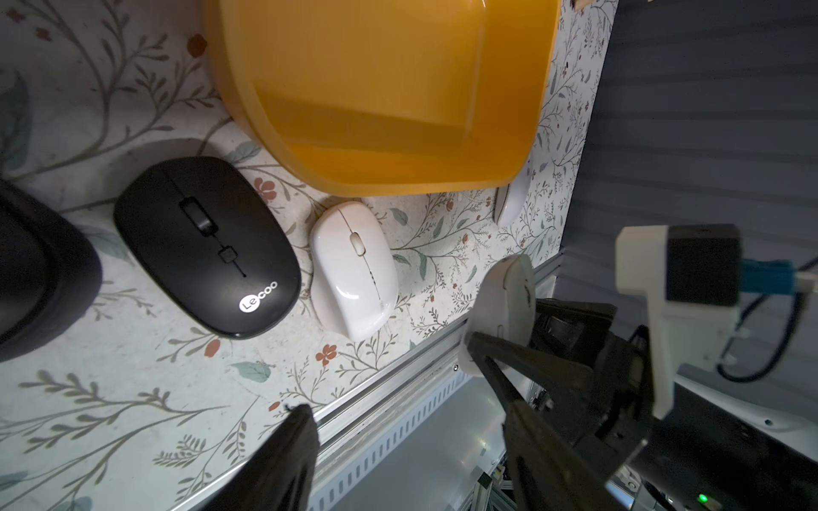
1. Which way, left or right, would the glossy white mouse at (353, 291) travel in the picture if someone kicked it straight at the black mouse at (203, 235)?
left
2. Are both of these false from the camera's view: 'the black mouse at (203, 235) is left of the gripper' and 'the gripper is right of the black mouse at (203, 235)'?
no
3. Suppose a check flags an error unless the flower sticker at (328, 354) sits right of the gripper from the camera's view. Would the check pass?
no
